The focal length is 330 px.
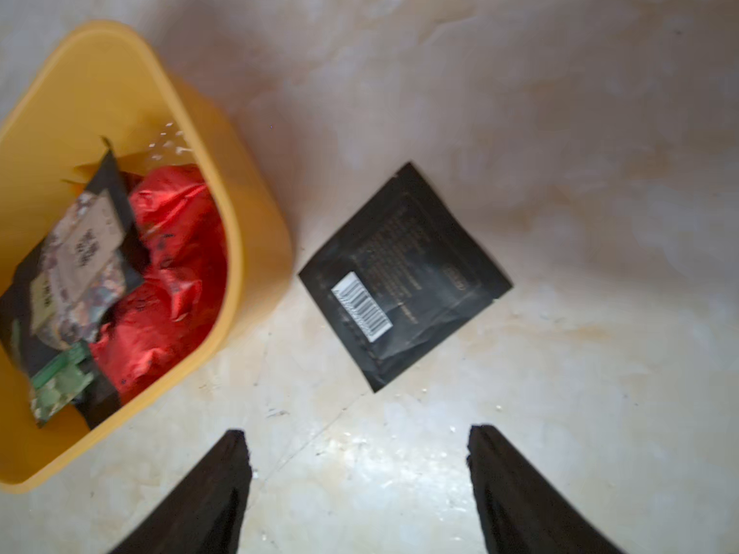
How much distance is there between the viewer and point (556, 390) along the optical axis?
160mm

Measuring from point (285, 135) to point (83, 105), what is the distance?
115 millimetres

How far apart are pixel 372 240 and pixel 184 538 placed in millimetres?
139

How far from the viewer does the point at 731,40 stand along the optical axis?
13.7 centimetres

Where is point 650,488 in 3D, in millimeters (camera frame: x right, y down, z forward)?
(125, 88, 152)

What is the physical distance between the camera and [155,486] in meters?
0.238

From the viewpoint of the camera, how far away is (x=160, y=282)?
6.16 inches

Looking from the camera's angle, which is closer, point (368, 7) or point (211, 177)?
point (211, 177)

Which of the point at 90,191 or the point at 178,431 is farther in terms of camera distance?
the point at 178,431

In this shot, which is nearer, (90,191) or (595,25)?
(595,25)

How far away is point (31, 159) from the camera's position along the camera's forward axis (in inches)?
7.35

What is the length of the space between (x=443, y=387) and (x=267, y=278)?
10.7cm

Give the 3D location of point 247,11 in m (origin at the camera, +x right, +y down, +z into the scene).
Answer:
(-0.077, -0.155, 0.196)

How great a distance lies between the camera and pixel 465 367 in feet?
0.563

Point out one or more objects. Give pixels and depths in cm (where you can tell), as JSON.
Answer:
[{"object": "storage box", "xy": [255, 225]}, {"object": "black tea bag", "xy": [406, 274], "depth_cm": 17.5}, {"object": "desk", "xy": [591, 135], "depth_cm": 15.1}]

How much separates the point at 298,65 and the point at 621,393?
230 mm

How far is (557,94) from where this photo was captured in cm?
15.3

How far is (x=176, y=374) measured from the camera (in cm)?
14.1
